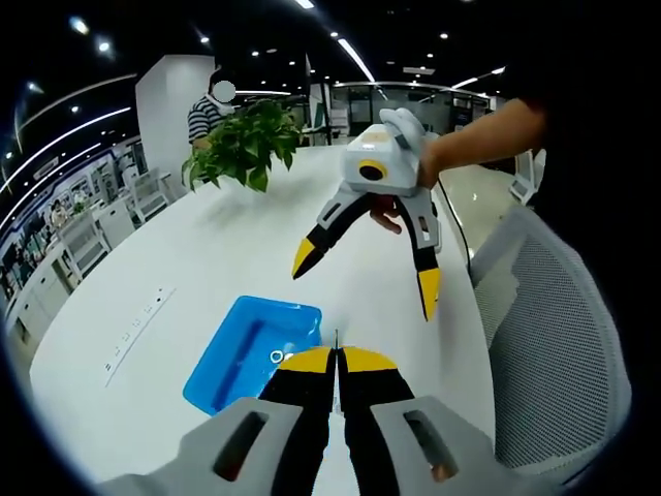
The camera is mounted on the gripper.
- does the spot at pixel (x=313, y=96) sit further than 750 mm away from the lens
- Yes.
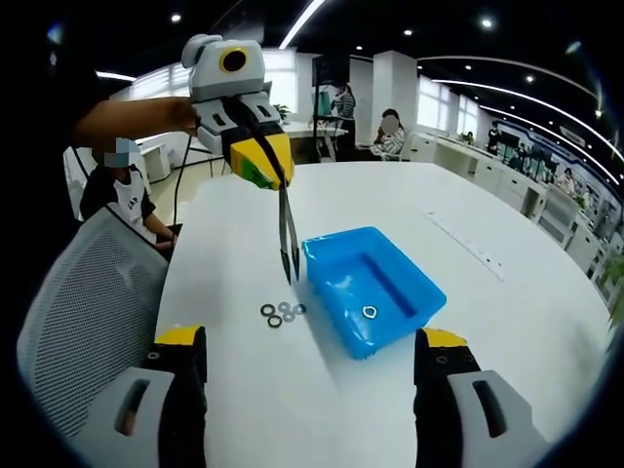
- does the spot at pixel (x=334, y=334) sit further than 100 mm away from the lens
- Yes.
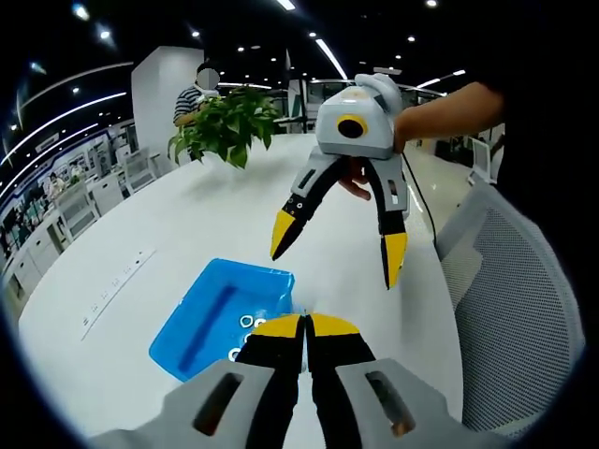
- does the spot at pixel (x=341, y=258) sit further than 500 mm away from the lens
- No.
